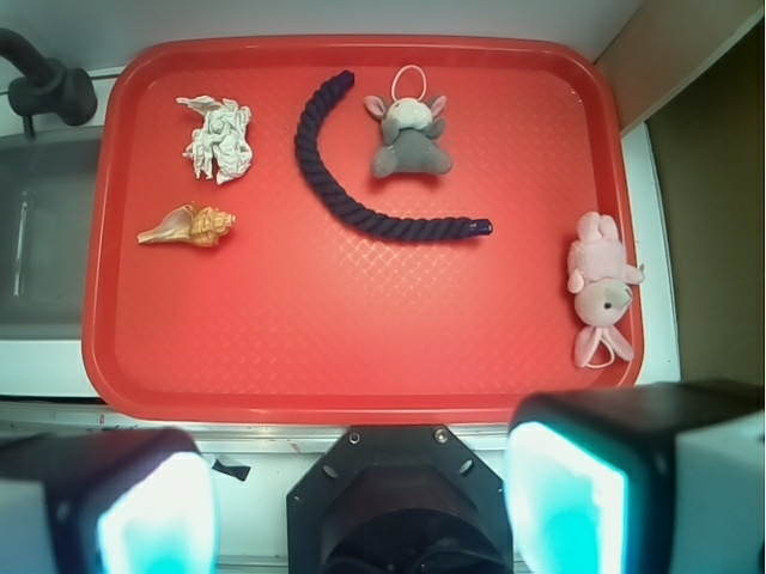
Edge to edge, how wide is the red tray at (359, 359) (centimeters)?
42.2 cm
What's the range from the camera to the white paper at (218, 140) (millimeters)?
294 mm
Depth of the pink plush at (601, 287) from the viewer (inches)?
11.4 in
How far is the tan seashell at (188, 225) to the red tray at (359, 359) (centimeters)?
16.0 cm
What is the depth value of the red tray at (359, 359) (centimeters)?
29.8 cm
